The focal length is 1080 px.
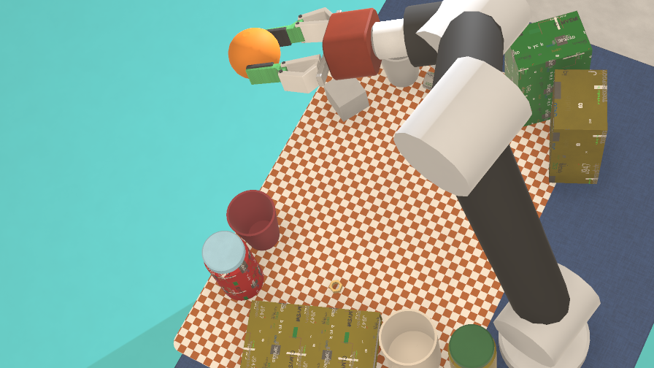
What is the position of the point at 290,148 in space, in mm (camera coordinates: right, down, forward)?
(-55, -53, 1610)

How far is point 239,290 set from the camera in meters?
1.477

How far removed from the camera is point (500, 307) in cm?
146.5

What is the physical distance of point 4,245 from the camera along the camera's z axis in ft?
8.706

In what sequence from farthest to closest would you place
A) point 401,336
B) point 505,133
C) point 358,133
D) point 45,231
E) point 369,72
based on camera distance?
point 45,231, point 358,133, point 401,336, point 369,72, point 505,133

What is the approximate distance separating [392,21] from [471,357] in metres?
0.420

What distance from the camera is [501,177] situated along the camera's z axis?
1037 millimetres

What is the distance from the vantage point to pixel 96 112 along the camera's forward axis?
9.083 feet

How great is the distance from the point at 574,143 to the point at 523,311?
268 millimetres

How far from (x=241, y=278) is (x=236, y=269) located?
31 mm

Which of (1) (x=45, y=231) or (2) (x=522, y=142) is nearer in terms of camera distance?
(2) (x=522, y=142)

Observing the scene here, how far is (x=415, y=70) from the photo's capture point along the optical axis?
5.209 ft

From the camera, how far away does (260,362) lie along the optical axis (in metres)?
1.450

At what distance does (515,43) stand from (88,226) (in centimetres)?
150.0

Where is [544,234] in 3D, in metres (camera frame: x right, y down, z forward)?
(0.235, 0.054, 1.166)

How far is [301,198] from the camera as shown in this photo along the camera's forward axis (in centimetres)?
157.4

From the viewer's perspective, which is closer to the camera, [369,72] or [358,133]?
[369,72]

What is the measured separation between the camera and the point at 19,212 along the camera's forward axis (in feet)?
8.807

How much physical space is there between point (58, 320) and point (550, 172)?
1.458m

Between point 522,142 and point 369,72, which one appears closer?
point 369,72

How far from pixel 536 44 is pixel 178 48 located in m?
1.549

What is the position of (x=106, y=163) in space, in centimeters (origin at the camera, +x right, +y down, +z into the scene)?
(-55.4, -5.2, 270.4)

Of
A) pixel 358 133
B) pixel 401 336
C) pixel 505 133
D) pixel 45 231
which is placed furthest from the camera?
pixel 45 231
